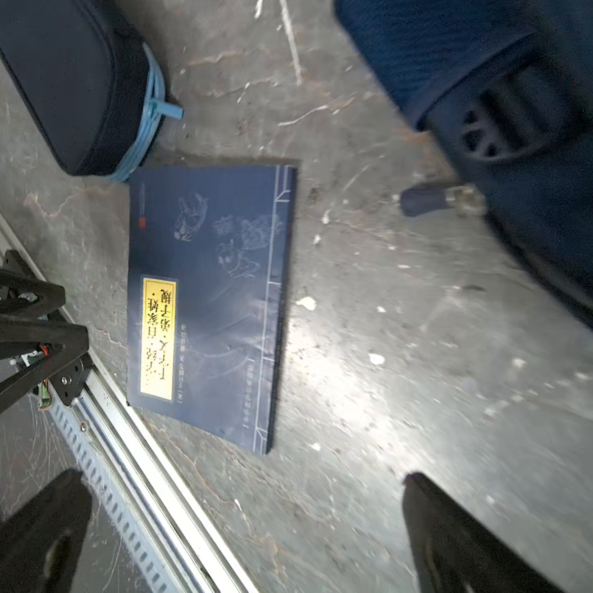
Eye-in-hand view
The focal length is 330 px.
Pointing the fingers straight at the navy pencil case at (x=78, y=76) calls for a shift of 13.5 cm left and 11.5 cm up.
The forward distance from the fingertips along the tool axis to the yellow label at (x=159, y=339) is 15.9 cm.
The fingertips would draw level with the navy pencil case at (x=78, y=76) after a forward move of 23.5 cm.
The left/right displacement of the yellow label at (x=159, y=339) relative to the tool tip is 7.4 cm left.
